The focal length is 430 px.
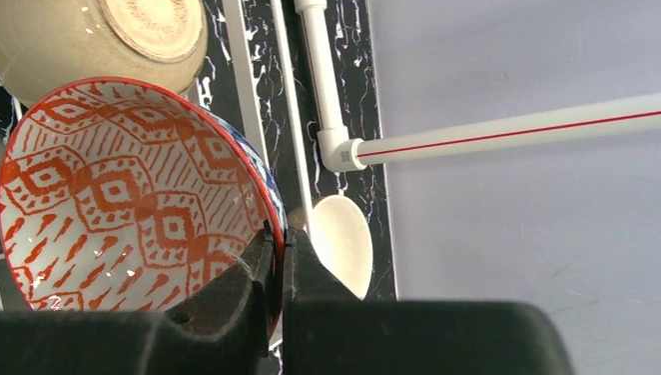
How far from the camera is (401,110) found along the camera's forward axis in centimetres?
64.7

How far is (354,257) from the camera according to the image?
0.44m

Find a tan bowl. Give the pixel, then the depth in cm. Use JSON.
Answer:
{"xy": [93, 13], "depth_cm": 18.2}

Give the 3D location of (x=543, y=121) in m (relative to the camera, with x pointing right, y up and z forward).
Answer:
(0.167, 0.052, 0.350)

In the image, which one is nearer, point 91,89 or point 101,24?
point 91,89

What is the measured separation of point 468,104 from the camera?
58.8 centimetres

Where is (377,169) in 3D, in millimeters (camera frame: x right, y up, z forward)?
(63, 24, 587)

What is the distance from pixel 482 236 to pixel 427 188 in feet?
0.33

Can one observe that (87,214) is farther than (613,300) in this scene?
No

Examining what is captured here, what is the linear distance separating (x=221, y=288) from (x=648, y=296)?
0.55 m

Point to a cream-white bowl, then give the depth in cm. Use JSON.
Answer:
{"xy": [342, 243], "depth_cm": 44.6}

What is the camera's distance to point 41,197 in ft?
0.54

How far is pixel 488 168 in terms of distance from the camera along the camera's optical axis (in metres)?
0.58

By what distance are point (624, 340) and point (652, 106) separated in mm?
322

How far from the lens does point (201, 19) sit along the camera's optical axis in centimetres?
22.5

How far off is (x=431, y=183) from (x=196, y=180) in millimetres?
497

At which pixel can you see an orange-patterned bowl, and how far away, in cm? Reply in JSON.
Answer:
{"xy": [128, 203], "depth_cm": 17.7}

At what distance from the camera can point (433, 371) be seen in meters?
0.03

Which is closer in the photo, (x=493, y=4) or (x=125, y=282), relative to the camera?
(x=125, y=282)

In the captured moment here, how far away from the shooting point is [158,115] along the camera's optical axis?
15.8cm
